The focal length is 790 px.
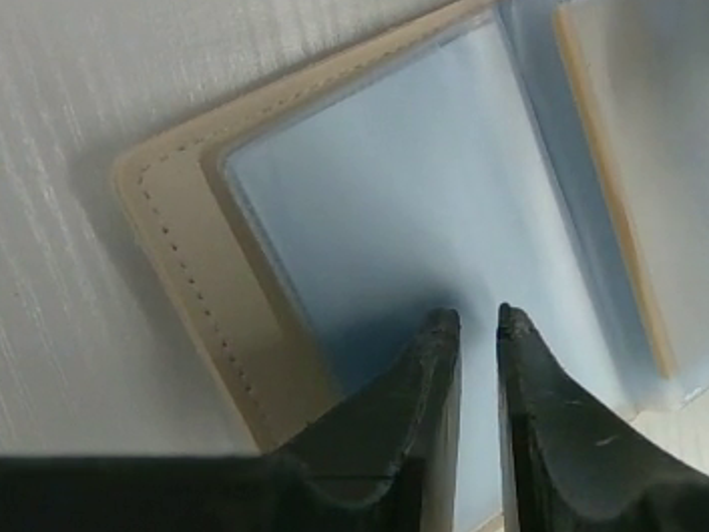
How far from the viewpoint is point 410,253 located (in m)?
0.143

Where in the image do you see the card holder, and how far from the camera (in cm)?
(420, 177), 14.3 cm

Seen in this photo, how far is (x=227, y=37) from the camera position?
129mm

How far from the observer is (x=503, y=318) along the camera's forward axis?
0.135m

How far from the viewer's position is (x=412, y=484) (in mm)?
75

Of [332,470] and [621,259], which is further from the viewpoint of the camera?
[621,259]

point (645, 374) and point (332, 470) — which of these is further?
point (645, 374)

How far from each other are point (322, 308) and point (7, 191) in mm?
51

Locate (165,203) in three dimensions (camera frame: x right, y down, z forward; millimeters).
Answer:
(-29, -10, 127)

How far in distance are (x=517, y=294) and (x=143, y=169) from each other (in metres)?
0.074

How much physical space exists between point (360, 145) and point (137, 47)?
39 millimetres

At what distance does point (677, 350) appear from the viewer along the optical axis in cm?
16.8

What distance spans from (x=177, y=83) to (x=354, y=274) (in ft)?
0.140

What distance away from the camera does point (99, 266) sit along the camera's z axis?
0.127 meters

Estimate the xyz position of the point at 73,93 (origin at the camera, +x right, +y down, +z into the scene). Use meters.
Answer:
(-0.041, -0.026, 0.122)

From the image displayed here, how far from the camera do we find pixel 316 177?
13.5 cm

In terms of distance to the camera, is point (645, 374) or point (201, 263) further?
point (645, 374)

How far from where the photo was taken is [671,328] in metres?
0.167
